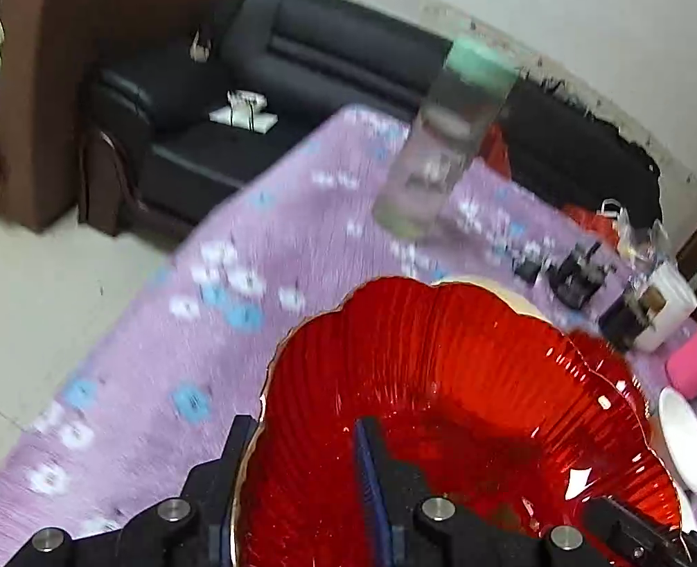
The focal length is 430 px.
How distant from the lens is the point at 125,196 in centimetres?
114.5

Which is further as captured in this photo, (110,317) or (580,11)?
(580,11)

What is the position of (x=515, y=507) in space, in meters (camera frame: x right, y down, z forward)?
(0.087, 0.110, 0.181)

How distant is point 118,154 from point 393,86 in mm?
914

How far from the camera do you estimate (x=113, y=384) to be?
21.6 cm

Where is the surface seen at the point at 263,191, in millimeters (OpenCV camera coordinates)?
(-81, -90, 401)

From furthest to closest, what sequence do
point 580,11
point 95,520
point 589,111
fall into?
1. point 589,111
2. point 580,11
3. point 95,520

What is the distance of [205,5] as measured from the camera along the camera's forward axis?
4.277 feet

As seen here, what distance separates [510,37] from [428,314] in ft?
5.428

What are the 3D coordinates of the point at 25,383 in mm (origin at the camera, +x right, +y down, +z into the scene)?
(-810, 240, 826)

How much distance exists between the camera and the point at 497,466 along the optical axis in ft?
0.639

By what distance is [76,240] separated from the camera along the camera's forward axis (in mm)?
1189

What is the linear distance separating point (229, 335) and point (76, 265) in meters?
1.151

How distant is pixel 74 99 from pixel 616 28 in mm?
1939

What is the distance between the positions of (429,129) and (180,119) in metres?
0.962

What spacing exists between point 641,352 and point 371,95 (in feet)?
3.857

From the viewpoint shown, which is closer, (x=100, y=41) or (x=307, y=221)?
(x=307, y=221)

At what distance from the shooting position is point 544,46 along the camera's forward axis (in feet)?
4.488

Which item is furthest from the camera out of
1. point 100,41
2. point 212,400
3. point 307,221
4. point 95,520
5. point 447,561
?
point 100,41

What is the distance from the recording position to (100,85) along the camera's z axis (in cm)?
96.9

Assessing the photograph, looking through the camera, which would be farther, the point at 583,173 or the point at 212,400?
the point at 583,173

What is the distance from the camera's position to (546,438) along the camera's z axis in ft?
0.649

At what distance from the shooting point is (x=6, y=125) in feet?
2.847
